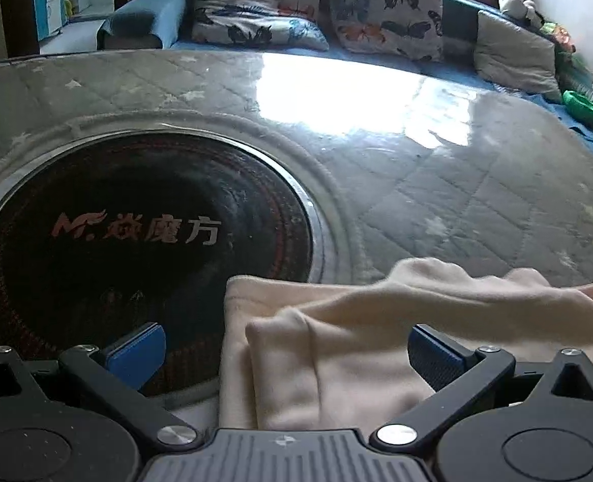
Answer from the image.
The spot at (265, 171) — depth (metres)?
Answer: 0.287 m or so.
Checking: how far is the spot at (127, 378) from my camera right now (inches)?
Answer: 4.0 in, roughly.
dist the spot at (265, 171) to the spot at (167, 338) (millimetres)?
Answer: ~154 mm
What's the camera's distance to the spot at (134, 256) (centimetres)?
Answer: It's about 21.3 cm away.
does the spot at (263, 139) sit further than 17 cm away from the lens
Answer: yes
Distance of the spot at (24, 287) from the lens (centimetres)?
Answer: Depth: 18.2 cm.
